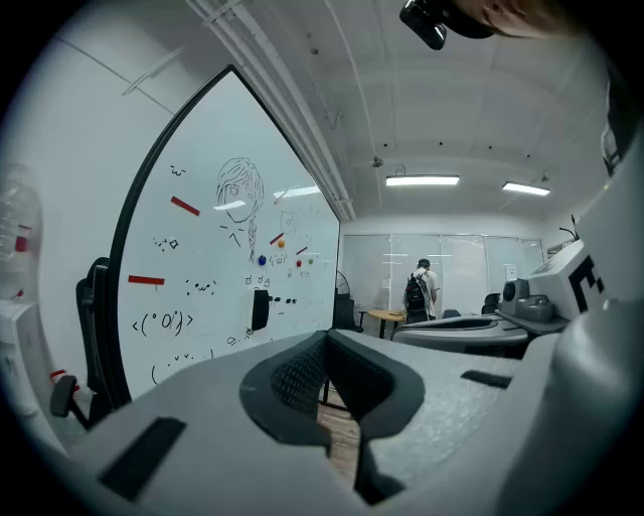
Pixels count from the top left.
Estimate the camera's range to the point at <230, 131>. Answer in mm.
About 287 millimeters.
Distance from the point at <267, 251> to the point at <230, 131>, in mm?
About 357 millimeters.
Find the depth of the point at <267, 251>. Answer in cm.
About 46.5 centimeters.
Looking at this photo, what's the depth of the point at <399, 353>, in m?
About 0.069 meters.
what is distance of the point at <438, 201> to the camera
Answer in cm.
About 295.3 centimeters.
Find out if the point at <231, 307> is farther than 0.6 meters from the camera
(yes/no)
No.
